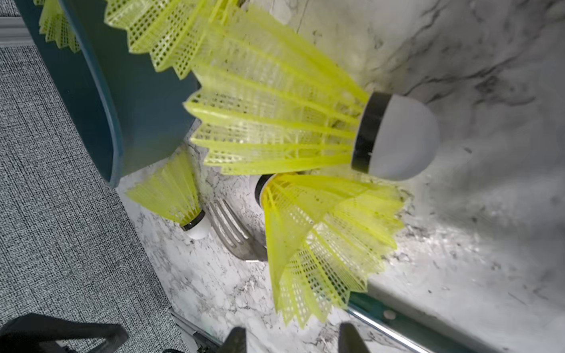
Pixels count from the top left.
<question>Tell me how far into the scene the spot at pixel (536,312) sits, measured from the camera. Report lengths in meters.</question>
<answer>0.087 meters</answer>
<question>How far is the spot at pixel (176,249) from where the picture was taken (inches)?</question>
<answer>17.2 inches</answer>
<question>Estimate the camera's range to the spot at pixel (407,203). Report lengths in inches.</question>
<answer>4.4 inches</answer>
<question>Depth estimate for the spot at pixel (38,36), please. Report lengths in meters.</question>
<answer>0.271 meters</answer>
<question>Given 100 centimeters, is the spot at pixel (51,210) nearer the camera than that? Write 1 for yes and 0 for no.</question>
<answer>1</answer>
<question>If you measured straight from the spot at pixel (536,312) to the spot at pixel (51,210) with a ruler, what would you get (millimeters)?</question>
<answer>853 millimeters</answer>
